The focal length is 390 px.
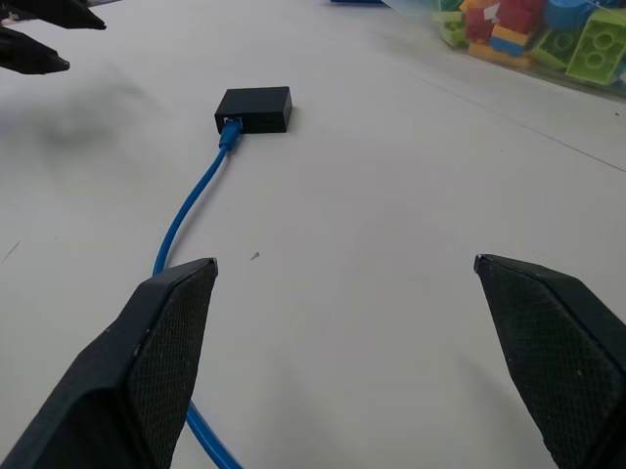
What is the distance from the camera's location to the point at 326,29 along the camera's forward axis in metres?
0.47

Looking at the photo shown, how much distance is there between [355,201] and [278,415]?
0.14 meters

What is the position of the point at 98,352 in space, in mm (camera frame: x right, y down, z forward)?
(-34, 19, 61)

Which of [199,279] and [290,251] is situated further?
[290,251]

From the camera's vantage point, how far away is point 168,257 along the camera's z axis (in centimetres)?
21.5

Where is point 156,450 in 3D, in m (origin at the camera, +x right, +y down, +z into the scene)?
(-0.025, 0.036, 0.064)

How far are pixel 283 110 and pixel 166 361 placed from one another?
0.823ft

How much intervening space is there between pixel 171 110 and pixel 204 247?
0.593ft

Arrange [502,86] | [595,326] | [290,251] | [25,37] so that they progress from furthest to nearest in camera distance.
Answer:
[502,86] → [25,37] → [290,251] → [595,326]

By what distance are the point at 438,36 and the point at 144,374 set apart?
1.541 ft

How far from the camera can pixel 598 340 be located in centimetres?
6.1

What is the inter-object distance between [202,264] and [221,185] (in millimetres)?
171

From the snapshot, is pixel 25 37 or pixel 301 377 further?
pixel 25 37

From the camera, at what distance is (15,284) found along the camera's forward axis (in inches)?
8.32

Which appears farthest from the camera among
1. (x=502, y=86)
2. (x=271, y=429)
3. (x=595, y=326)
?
(x=502, y=86)

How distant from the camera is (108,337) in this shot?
6.4 cm

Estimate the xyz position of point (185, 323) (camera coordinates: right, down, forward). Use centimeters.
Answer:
(-2.5, 1.8, 7.8)

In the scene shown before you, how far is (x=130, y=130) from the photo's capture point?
0.32m

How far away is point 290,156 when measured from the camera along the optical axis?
0.28m

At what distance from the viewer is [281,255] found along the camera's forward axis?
212 millimetres

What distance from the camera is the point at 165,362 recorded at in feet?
0.22

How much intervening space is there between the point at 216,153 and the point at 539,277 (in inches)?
9.78

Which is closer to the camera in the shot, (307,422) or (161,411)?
(161,411)
